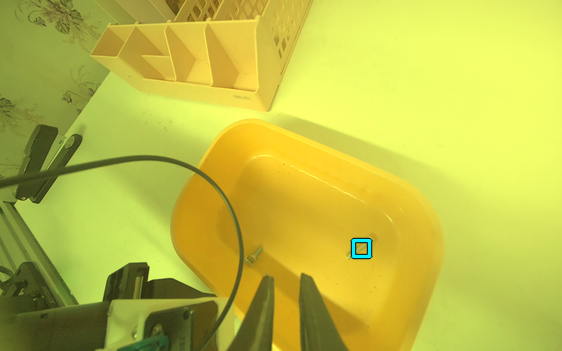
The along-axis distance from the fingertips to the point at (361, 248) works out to 95 millimetres.
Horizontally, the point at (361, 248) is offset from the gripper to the right.
